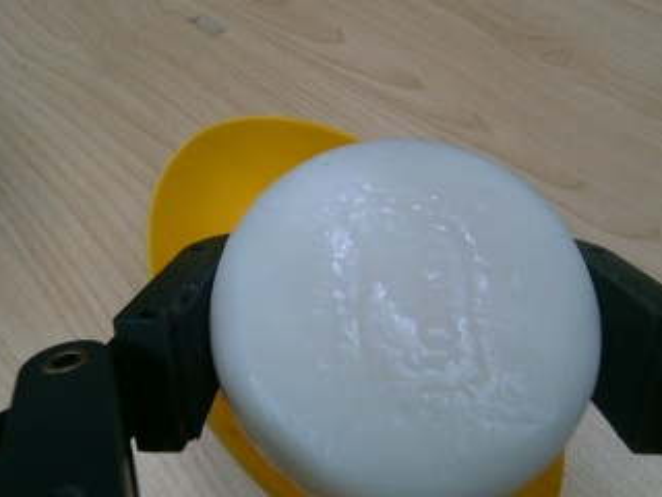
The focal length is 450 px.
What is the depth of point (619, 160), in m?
0.186
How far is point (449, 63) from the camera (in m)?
0.213
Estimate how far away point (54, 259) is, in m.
0.177
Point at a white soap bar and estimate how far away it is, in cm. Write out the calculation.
Position in the image: (406, 319)
Endpoints: (212, 318), (598, 318)
Apparent span = 598 - 212 = 386 px
True span ≈ 6.4 cm
Distance from the camera = focal length * true span / apparent span = 450 * 6.4 / 386 = 7.5 cm
